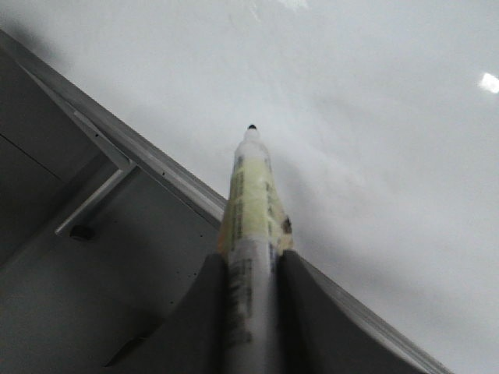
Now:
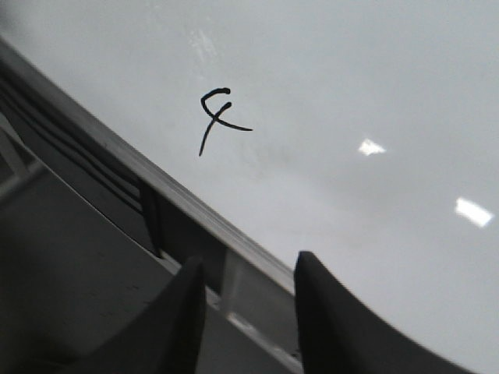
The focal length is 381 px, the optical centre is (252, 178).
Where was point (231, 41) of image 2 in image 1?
[297, 23]
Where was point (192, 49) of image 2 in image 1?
[244, 42]
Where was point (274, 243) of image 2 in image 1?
[386, 303]
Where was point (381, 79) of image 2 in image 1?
out of view
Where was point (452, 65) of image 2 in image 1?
out of view
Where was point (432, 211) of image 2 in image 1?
out of view
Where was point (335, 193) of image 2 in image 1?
[482, 243]
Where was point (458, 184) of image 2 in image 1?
out of view
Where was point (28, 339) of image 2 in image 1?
[148, 322]
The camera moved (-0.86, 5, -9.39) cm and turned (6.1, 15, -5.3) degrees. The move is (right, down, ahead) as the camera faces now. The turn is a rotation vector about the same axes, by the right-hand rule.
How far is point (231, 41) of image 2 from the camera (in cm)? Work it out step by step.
In image 1: (297, 23)
Lens distortion: small
Without the rotation = (297, 23) rotated by (-6.1, -15, 5.3) degrees = (209, 69)
Parallax in y = 69 - 41 = 28 px
Pixels from centre = 69 - 178 = -109 px
Depth = (focal length · move down - pixels from centre · move ahead) / parallax = (381 · 5 - (-109) · (-9.39)) / 28 = (1905 - 1023.51) / 28 = 881.49 / 28 = 31.5 cm
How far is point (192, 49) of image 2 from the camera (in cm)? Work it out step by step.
In image 1: (244, 42)
Lens distortion: small
Without the rotation = (244, 42) rotated by (-6.1, -15, 5.3) degrees = (154, 78)
Parallax in x = 154 - 192 = -38 px
Pixels from centre = 154 - 252 = -98 px
Depth = (focal length · move right - pixels from centre · move ahead) / parallax = (381 · (-0.86) - (-98) · (-9.39)) / (-38) = (-327.66 - 920.22) / (-38) = -1247.88 / (-38) = 32.8 cm
